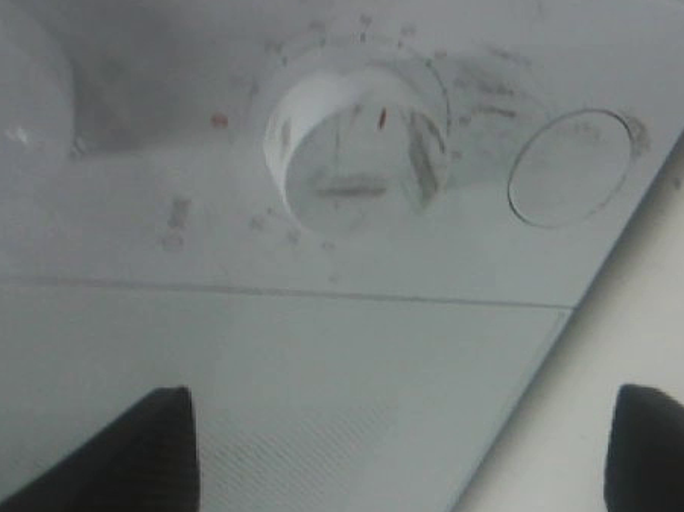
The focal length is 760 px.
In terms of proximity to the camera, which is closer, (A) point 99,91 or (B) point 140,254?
(A) point 99,91

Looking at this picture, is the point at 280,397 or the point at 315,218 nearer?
the point at 315,218

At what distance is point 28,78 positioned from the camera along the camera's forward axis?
4.92 inches

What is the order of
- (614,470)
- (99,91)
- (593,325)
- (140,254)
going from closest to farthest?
(614,470)
(99,91)
(140,254)
(593,325)

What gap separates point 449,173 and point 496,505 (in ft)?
0.51

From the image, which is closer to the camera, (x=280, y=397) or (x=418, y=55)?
(x=418, y=55)

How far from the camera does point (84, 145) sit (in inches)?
6.00

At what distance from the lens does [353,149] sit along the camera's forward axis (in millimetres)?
150

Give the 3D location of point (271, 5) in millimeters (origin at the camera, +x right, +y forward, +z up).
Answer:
(-13, 145, 47)

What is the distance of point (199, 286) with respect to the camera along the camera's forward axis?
18.2cm

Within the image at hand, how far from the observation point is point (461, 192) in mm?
185

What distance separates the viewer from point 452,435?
250 millimetres

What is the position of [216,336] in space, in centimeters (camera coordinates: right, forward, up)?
(-3.1, 19.4, -2.0)

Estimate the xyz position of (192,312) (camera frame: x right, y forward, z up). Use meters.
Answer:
(-0.036, 0.187, -0.014)

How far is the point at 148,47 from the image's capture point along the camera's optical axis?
14.4 cm

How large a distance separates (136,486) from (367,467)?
6.25 inches

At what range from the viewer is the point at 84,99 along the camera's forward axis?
0.15 metres

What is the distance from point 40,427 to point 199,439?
0.136 feet

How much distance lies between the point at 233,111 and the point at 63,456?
108 millimetres

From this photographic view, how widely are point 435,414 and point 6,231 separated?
13.7 centimetres

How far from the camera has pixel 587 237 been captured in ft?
0.68

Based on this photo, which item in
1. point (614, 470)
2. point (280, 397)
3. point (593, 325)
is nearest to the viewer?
point (614, 470)

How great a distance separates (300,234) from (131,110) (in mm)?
49
